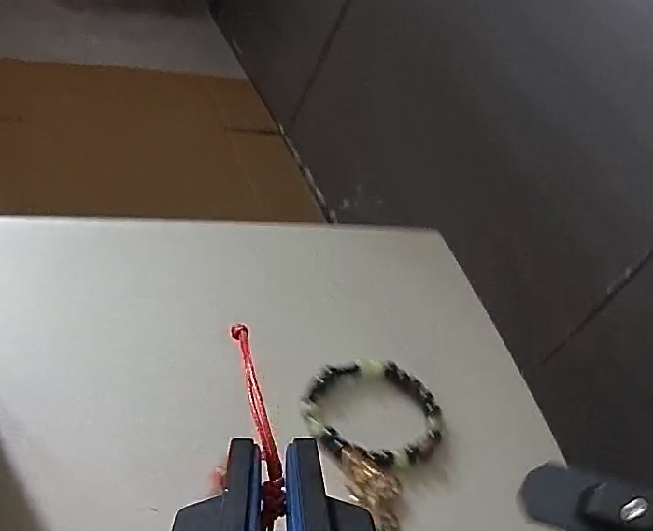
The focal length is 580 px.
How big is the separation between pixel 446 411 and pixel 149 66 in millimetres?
1187

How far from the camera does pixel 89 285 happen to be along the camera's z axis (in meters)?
0.240

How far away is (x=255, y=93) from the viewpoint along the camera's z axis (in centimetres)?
132.7

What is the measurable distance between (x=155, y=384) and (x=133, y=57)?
1204 mm

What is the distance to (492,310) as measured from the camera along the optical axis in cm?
75.4

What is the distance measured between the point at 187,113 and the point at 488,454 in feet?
3.441

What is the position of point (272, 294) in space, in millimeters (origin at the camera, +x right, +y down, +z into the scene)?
(-27, 14, 283)

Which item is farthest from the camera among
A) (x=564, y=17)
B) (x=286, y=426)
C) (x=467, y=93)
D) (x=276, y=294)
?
(x=467, y=93)

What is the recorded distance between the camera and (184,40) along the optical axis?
138.7 centimetres

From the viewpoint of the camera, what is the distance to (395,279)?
328mm

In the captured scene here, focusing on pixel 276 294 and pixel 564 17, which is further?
pixel 564 17

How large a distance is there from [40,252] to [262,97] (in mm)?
1131

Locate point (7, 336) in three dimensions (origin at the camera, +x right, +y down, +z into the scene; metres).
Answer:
(-0.129, 0.027, 0.206)

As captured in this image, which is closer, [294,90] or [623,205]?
[623,205]

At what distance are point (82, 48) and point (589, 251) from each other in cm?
114.6

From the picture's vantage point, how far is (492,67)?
74.1 centimetres

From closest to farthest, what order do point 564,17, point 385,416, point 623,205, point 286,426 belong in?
1. point 286,426
2. point 385,416
3. point 623,205
4. point 564,17

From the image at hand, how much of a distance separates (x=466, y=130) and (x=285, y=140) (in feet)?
1.715

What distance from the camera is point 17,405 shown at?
0.620 feet

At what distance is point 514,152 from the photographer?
0.718 metres

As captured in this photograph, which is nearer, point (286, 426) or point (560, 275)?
point (286, 426)

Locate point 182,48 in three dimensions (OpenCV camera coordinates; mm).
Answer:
(-352, -556, 1356)

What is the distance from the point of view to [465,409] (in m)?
0.281
